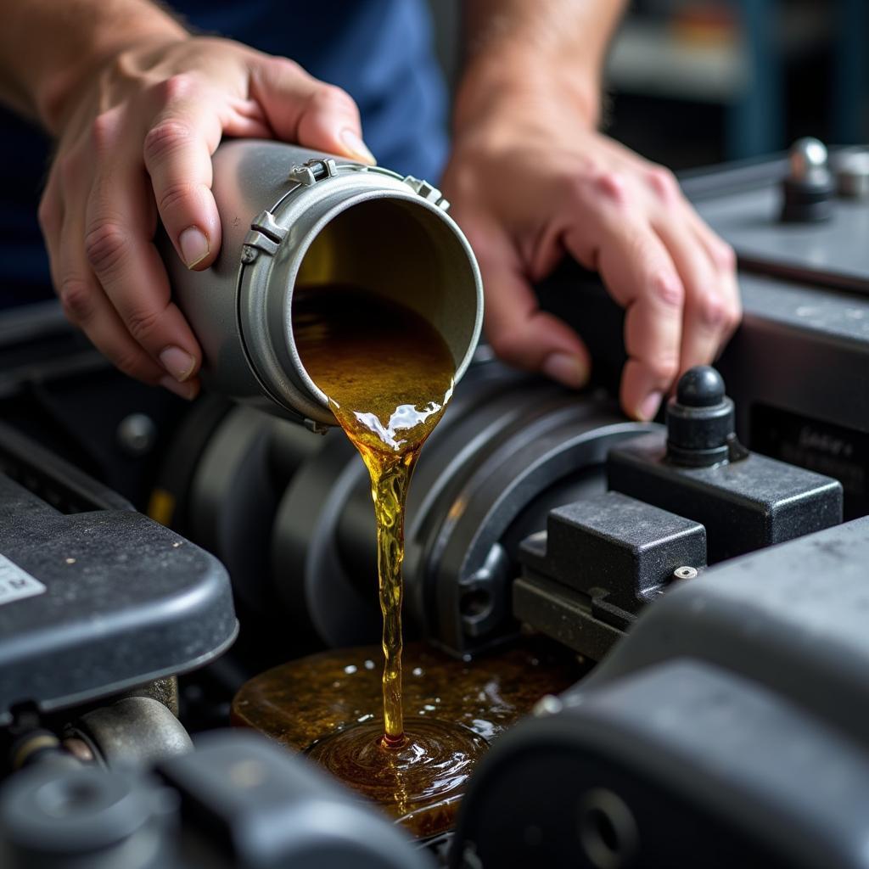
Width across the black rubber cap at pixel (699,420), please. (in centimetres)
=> 2.3 cm
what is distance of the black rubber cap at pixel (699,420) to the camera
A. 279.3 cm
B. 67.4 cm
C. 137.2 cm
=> B.
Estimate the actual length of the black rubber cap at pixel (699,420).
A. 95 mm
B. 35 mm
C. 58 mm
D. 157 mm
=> B.
